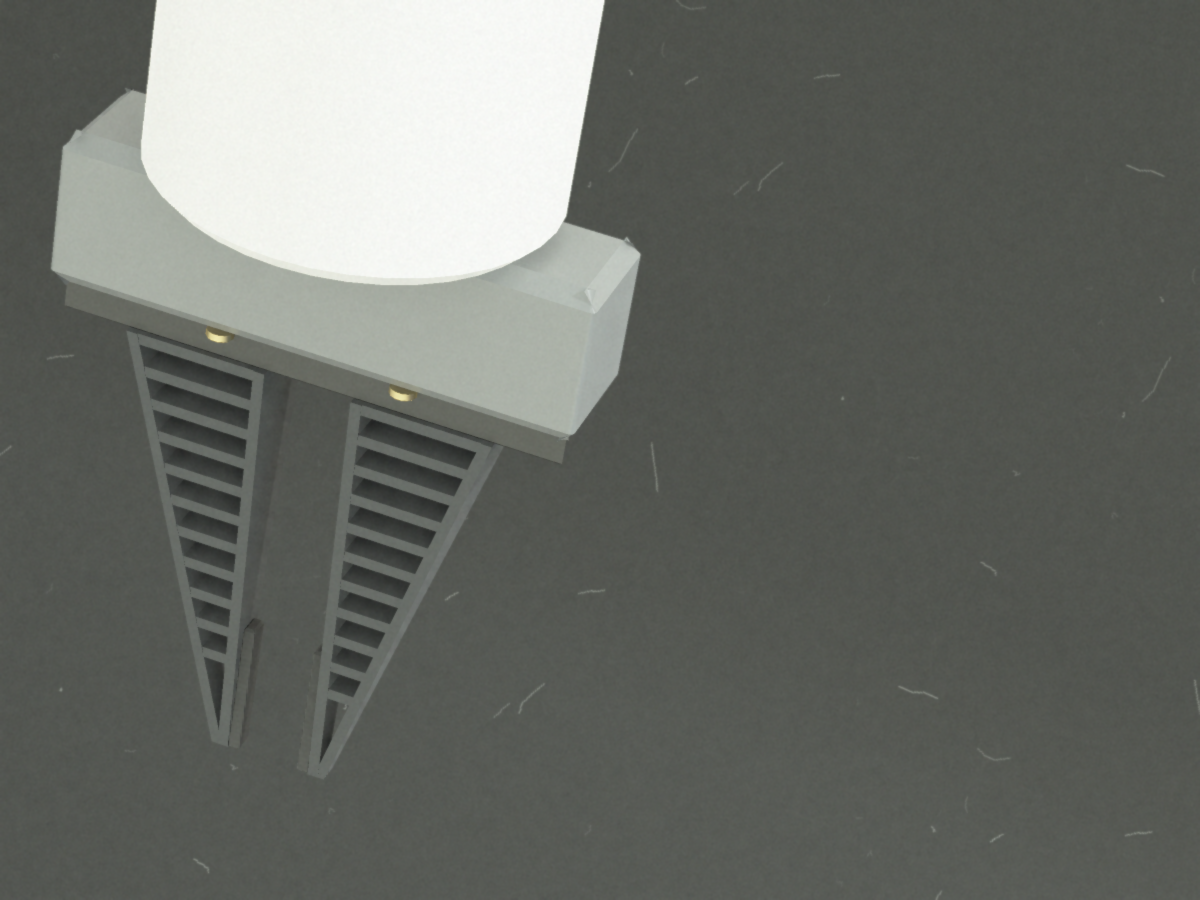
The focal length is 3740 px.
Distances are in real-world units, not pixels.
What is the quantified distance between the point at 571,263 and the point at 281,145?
58 millimetres

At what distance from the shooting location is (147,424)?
2.156ft

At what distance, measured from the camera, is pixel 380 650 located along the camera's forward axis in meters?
0.67

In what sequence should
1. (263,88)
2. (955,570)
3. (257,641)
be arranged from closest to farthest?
(263,88) → (257,641) → (955,570)

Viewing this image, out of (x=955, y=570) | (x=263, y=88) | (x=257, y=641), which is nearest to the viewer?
(x=263, y=88)

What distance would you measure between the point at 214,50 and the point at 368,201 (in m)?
0.03

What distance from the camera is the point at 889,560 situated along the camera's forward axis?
169.1 centimetres

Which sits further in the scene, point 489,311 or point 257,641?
point 257,641

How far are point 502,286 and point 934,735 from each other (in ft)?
3.55

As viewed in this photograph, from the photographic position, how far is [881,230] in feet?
5.66

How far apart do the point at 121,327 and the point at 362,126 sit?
3.761 ft

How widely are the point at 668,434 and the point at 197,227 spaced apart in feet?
3.61

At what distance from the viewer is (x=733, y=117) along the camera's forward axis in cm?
173.6

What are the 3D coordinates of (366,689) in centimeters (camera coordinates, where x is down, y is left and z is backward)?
(4.3, 4.2, -67.3)

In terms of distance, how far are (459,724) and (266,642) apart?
0.10 meters

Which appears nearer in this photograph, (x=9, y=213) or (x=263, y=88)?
(x=263, y=88)

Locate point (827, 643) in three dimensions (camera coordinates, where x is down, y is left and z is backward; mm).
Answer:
(87, -102, -1683)

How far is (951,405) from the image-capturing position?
1706 mm

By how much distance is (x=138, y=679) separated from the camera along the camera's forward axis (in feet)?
5.52

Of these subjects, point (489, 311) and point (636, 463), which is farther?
point (636, 463)

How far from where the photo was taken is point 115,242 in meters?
0.64

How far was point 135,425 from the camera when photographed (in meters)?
1.71

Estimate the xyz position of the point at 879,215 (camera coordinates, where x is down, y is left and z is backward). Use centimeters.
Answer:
(-10.8, -12.9, -172.6)
